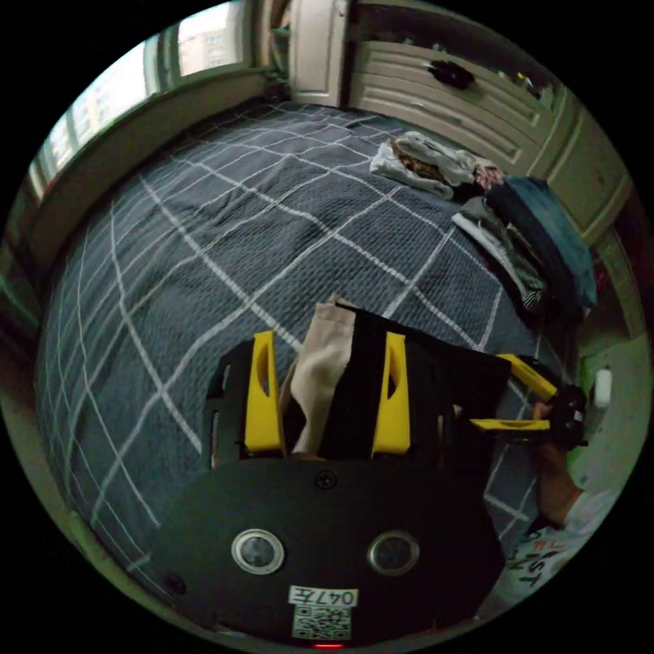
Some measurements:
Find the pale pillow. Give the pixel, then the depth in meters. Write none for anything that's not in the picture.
none
